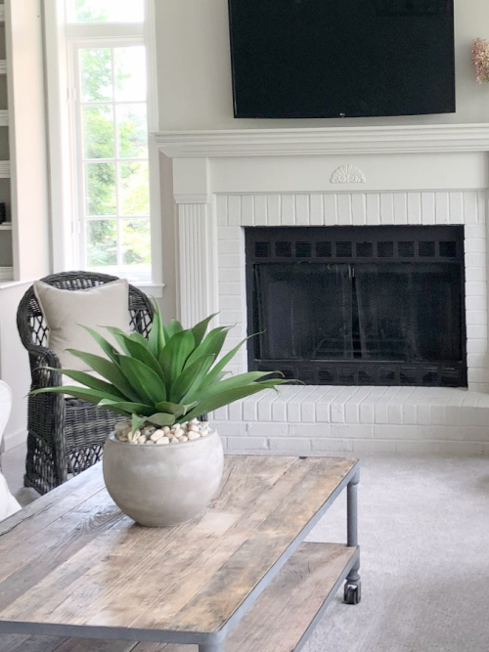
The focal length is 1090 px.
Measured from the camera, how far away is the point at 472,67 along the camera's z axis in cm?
502

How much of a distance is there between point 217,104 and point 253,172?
422 mm

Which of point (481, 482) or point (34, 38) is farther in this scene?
point (34, 38)

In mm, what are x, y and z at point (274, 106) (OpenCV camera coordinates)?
(143, -1075, 5287)

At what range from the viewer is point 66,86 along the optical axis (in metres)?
5.63

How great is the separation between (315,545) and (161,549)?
0.87 metres

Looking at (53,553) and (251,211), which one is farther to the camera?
(251,211)

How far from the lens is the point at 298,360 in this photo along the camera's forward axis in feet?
18.1

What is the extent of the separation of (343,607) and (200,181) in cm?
267

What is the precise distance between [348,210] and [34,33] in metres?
1.83

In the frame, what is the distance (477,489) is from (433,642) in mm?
1456

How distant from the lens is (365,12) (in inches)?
200

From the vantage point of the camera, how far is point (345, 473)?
3.11 meters

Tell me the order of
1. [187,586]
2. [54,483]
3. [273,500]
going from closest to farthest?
[187,586] → [273,500] → [54,483]

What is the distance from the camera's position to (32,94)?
552 cm

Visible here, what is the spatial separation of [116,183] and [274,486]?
3.02m

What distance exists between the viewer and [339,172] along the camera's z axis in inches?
204

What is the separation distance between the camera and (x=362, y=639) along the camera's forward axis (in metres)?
3.01

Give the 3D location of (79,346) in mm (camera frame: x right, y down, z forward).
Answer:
(-642, 73, 4432)

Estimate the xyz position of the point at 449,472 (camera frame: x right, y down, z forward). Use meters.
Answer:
(0.86, 0.61, 4.63)

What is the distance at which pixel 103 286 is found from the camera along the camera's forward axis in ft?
15.4

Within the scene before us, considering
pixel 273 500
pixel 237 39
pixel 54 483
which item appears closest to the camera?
pixel 273 500

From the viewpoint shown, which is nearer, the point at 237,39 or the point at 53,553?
the point at 53,553
